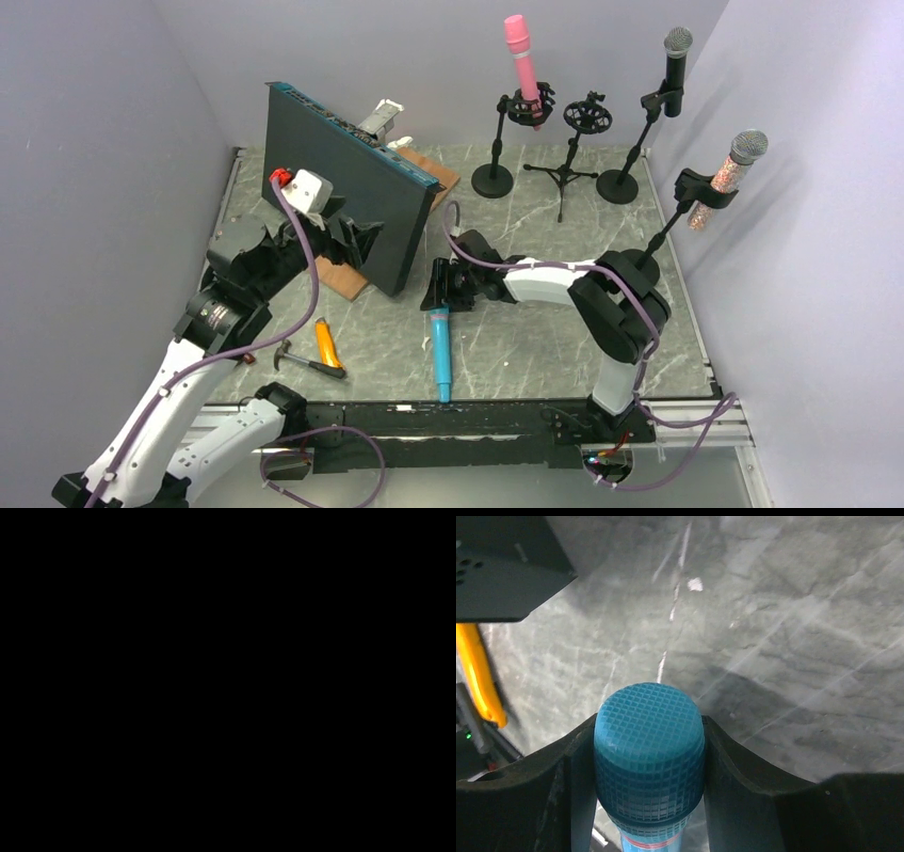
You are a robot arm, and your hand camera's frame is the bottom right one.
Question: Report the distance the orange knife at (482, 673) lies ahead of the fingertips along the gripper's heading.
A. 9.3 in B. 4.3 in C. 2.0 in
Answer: B. 4.3 in

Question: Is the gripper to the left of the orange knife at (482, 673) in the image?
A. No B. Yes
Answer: A. No

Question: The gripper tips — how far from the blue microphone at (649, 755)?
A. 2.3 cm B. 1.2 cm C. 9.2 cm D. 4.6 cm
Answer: D. 4.6 cm

